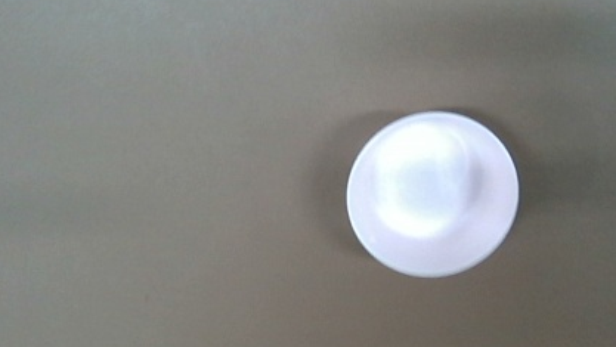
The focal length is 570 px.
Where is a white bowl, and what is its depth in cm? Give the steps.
Pixel: (433, 191)
Opposite edges: (355, 233), (508, 156)
Size in pixels = sqrt((508 - 355)**2 + (233 - 156)**2) = 171 px
True size ~ 12.1 cm
Depth = focal length * true size / size in pixels = 570 * 12.1 / 171 = 40.3 cm
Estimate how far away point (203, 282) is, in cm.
46.3
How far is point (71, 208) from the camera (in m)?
0.441
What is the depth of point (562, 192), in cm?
43.9
